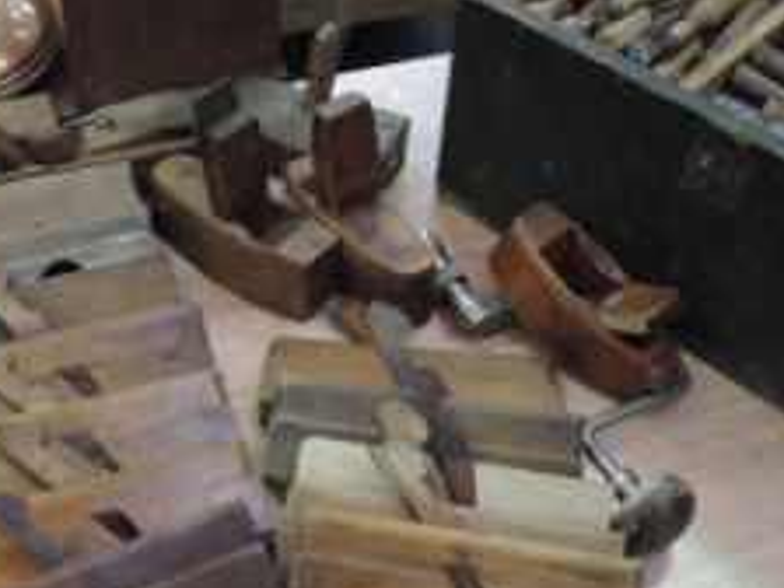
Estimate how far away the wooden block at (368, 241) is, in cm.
114.5
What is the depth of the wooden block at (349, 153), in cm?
112.7
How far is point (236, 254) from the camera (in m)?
1.17
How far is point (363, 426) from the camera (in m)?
1.00
